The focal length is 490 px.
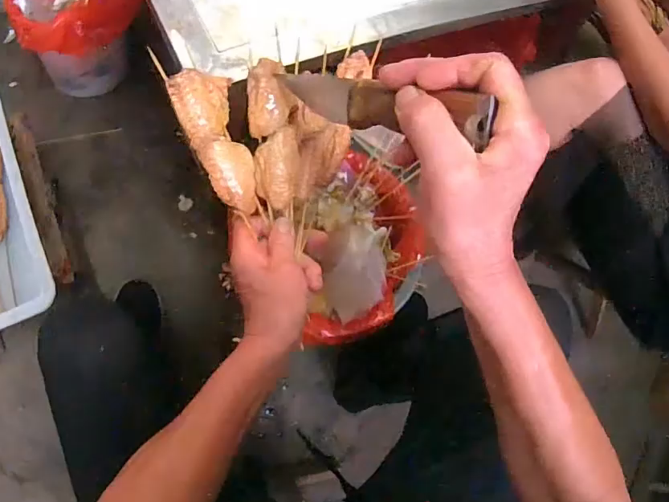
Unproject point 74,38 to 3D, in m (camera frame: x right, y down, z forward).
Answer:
(-0.394, -0.325, 0.628)

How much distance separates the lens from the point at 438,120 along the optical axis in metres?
0.228

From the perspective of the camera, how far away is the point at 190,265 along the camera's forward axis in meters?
0.839

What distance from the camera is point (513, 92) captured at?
225 millimetres

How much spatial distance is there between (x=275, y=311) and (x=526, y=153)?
0.244 meters

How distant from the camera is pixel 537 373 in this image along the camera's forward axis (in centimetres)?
26.8

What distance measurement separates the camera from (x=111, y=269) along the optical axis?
31.48 inches

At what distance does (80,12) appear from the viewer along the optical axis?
626 mm

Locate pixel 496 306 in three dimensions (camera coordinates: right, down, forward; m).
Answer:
(0.090, 0.032, 0.261)

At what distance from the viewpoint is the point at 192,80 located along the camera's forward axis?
0.398 meters

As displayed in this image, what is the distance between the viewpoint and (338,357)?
0.853 metres

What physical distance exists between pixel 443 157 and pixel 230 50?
0.284m

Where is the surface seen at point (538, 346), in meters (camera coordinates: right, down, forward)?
(0.120, 0.057, 0.268)

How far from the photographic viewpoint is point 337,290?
0.658 metres
